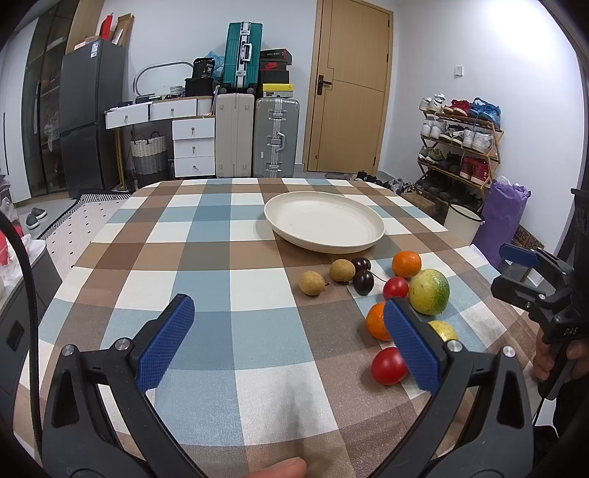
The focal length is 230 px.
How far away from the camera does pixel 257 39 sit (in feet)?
5.606

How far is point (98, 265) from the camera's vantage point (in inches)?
10.56

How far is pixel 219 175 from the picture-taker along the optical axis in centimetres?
236.6

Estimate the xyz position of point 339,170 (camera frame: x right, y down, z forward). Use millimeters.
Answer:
(756, -904, 3241)

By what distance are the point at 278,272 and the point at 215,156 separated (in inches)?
88.20

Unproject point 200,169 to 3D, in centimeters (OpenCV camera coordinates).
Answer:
(-96.1, -66.6, 228.3)

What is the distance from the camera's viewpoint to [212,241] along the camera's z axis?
0.373 meters

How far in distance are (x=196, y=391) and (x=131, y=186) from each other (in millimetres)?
2740

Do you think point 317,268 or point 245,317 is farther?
point 317,268

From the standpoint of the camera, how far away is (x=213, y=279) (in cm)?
29.1

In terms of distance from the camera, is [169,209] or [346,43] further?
[346,43]

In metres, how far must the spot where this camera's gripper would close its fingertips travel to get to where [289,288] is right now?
0.166

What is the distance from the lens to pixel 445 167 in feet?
5.347

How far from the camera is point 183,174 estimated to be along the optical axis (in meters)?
2.254

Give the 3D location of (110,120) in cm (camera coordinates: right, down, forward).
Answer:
(-181.6, -113.3, 156.9)

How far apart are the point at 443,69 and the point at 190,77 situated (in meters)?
2.957

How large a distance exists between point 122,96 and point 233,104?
151.3 centimetres

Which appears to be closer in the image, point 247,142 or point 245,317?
point 245,317

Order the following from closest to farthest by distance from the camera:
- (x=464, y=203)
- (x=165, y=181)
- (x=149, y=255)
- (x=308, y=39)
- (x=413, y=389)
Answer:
(x=413, y=389) < (x=149, y=255) < (x=165, y=181) < (x=464, y=203) < (x=308, y=39)

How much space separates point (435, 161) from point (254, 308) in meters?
2.177

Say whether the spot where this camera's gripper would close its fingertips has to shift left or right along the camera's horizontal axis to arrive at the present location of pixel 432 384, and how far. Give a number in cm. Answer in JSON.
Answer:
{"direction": "right", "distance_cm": 5.1}

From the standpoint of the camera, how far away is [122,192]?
6.567 feet

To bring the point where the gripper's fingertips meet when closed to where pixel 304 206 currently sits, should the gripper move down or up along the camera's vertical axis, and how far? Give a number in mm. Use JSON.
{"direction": "up", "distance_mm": 90}

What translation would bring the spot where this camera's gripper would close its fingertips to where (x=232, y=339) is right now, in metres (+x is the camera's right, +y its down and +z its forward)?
(-0.058, 0.079, 0.081)

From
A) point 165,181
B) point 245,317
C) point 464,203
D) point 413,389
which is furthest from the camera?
point 464,203

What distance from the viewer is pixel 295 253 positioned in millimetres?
366

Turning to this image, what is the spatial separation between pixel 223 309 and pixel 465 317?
341mm
